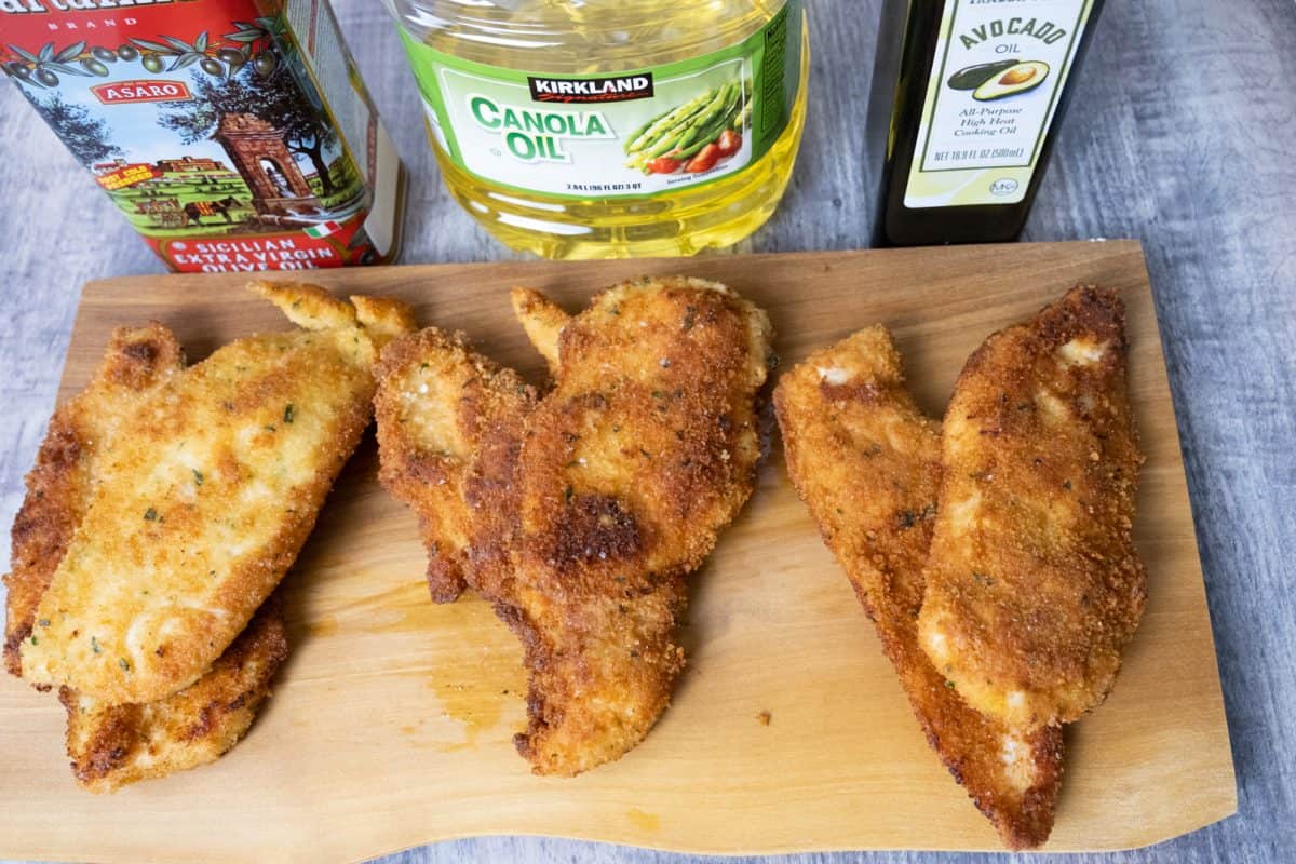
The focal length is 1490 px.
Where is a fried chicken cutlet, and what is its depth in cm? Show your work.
Position in the image: (887, 559)
Endpoints: (817, 354), (1023, 848)
Apparent span = √((1023 - 817)² + (848 - 354)²) = 535 px
True span ≈ 18.0 cm
Depth = focal length × true span / apparent span = 1490 × 18.0 / 535 = 50.1 cm
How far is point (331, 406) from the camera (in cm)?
52.9
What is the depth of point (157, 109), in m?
0.503
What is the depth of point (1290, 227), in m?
0.595
